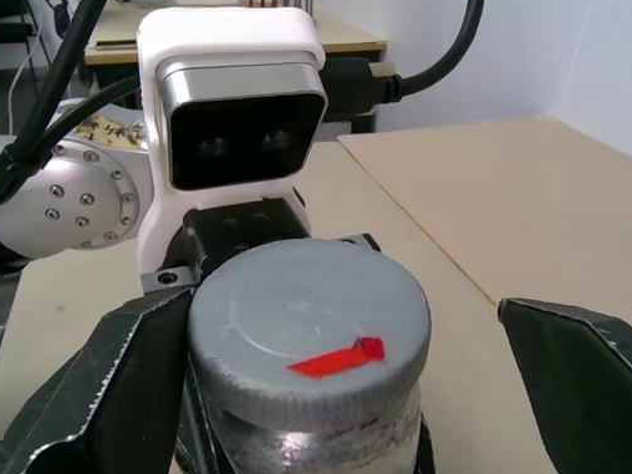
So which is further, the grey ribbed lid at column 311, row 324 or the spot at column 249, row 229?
spot at column 249, row 229
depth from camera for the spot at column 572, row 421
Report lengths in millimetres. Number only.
77
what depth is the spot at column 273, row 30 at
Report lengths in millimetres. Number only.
130
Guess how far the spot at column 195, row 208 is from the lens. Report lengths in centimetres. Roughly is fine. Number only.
16
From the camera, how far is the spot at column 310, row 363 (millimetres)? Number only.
81
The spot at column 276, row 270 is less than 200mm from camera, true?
Yes.
